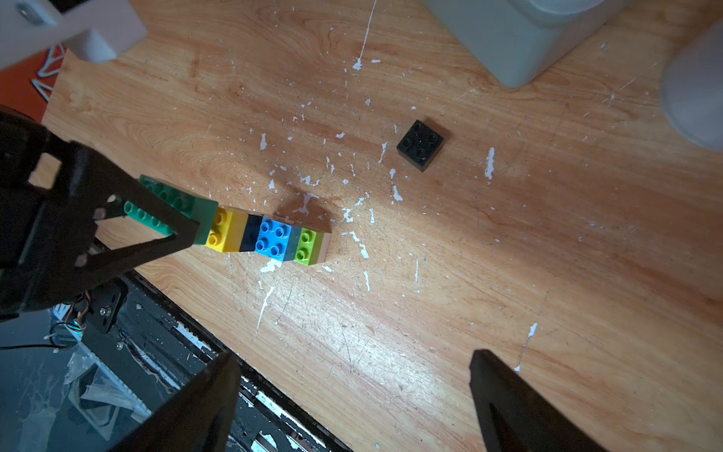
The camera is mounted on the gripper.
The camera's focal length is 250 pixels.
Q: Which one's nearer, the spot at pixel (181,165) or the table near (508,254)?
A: the table near (508,254)
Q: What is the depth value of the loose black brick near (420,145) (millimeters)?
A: 237 mm
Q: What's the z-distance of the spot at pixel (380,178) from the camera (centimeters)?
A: 26.7 cm
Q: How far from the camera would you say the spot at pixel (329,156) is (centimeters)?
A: 28.7 cm
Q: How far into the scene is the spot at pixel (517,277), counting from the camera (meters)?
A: 0.222 m
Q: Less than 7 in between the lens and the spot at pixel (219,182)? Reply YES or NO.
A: NO
